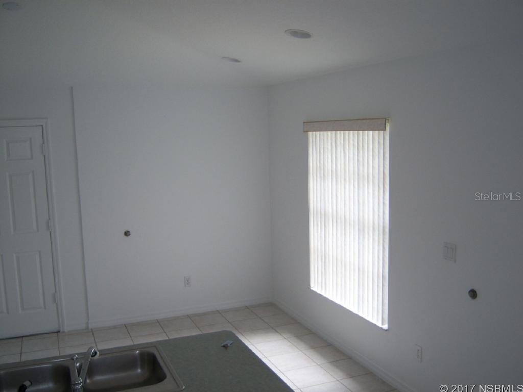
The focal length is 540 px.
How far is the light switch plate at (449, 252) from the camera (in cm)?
340.2
